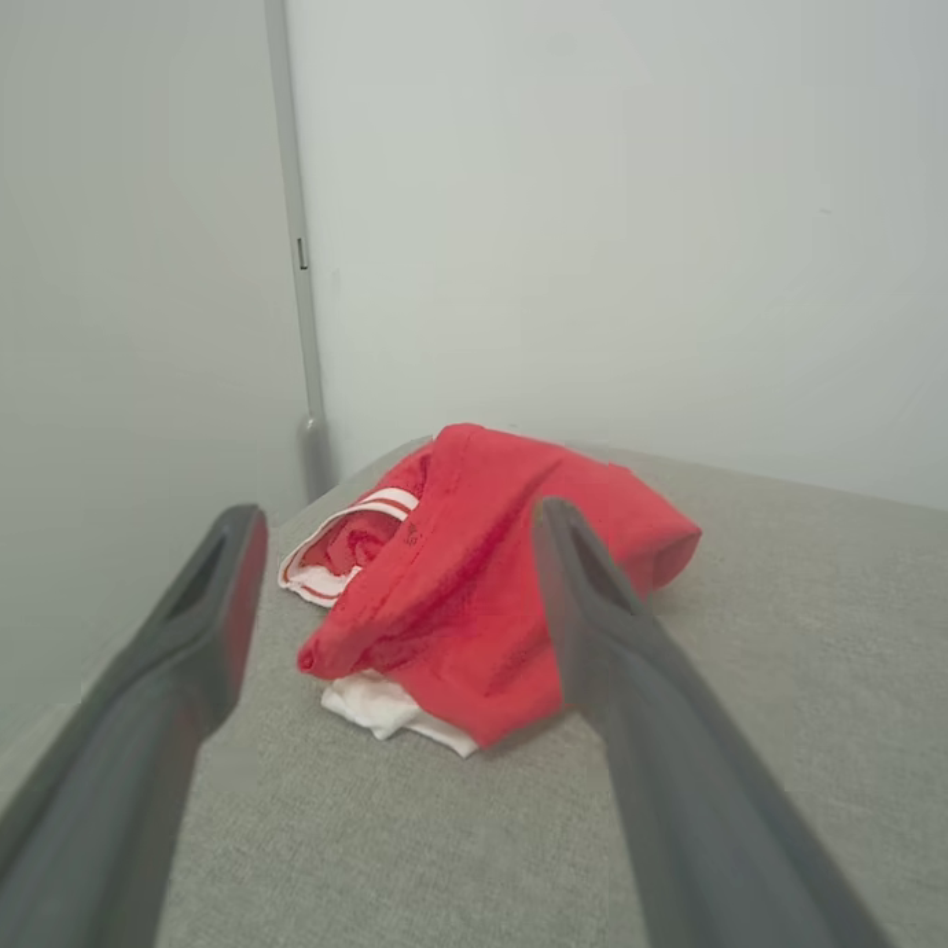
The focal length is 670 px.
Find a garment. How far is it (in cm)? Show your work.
Location: (476, 592)
Edges: (347, 718), (581, 454)
Apparent size = √((581 - 347)² + (718 - 454)²) = 353 px
Actual size ≈ 15.7 cm
Depth = focal length × actual size / apparent size = 670 × 15.7 / 353 = 29.8 cm
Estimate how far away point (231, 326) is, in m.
0.74
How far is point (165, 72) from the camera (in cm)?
60.0
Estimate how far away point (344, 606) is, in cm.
29.1
